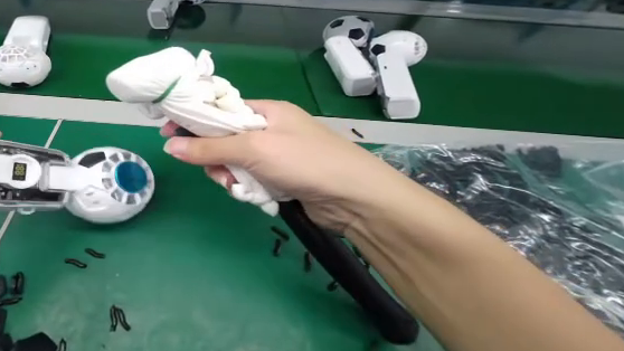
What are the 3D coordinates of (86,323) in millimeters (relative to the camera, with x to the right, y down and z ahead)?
(-128, 117, 212)

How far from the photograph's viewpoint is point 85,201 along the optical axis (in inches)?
7.91

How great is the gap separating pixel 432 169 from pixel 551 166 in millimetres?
125

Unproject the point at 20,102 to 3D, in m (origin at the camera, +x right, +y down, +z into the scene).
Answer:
(-0.297, -0.086, 0.288)

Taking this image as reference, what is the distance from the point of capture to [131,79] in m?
0.154

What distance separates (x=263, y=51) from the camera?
466 millimetres

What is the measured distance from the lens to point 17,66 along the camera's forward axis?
25.5cm

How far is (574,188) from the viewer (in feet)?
1.398

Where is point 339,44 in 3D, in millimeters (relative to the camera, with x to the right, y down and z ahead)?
(44, -210, 444)

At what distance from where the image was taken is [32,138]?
28.1 cm

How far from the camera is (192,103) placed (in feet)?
0.575

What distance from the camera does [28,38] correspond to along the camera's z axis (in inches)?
11.09

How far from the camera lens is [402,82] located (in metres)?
0.418
